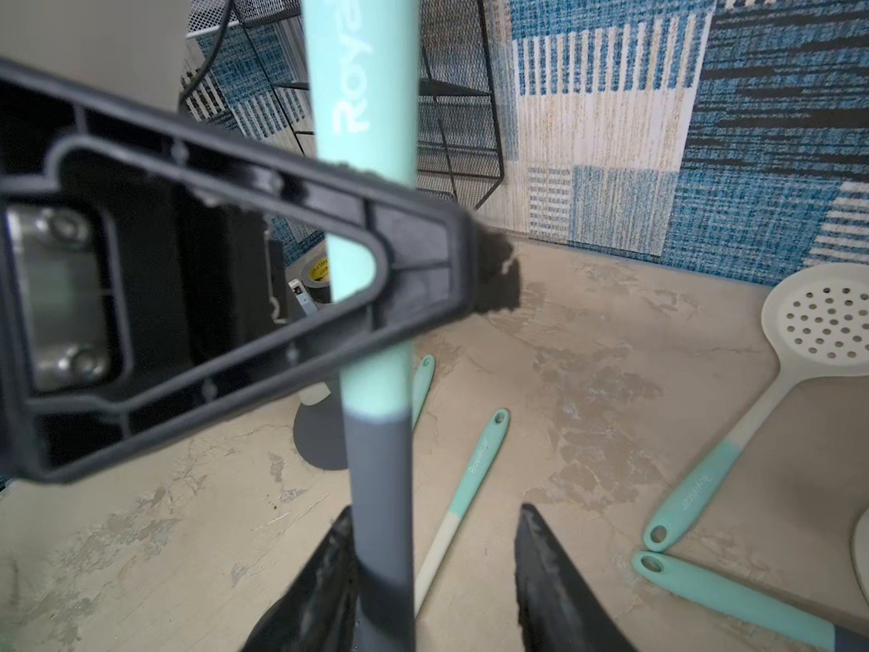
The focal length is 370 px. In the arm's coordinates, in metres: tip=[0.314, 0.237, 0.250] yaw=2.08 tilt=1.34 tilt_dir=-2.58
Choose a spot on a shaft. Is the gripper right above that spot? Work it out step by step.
Shaft: at (377, 480)
Spot straight below the gripper: (441, 531)
Gap right in the image ~ -0.007 m
Gap up in the image ~ -0.002 m
Image right, in the arm's axes = (cos(yaw), sin(yaw)) = (cos(2.08), sin(2.08)) = (-0.487, 0.873)
Image up, in the arm's axes = (-sin(yaw), cos(yaw)) = (-0.873, -0.487)
Move = gap right * image right + gap up * image up = -0.007 * (-0.487, 0.873) + (-0.002) * (-0.873, -0.487) = (0.005, -0.005) m
Goal = tip + move = (0.314, 0.237) + (0.005, -0.005) = (0.319, 0.232) m
Length of the move = sqrt(0.005**2 + (-0.005)**2) = 0.007 m
Lined up (within 0.02 m)? 0.007 < 0.02, so yes
